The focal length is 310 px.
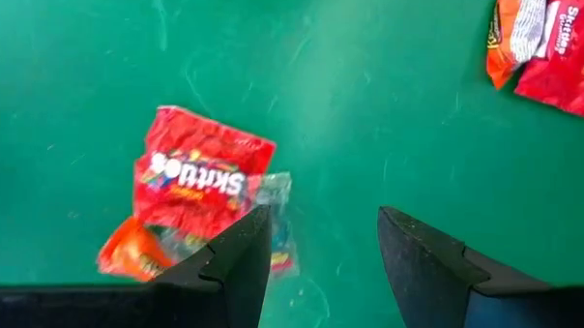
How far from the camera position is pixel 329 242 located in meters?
0.227

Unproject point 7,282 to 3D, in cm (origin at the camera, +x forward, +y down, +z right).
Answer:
(20.6, 7.7, -18.6)

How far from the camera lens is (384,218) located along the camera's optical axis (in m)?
0.098

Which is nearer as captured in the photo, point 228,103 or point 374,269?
point 228,103

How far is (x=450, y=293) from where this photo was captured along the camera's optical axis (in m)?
0.064

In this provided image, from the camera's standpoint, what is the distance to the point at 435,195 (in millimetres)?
233

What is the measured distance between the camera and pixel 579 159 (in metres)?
0.244

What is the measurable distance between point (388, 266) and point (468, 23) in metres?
0.207

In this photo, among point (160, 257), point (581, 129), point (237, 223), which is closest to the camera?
point (237, 223)

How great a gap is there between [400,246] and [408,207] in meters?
0.156

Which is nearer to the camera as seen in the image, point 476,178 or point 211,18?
point 211,18

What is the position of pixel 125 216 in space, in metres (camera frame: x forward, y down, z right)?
(0.209, 0.035, -0.111)

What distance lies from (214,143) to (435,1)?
0.183m

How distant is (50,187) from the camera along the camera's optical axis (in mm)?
202

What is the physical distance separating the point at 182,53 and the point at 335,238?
0.538 ft

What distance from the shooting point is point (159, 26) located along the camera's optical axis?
19.9cm

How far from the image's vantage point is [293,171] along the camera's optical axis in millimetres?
219
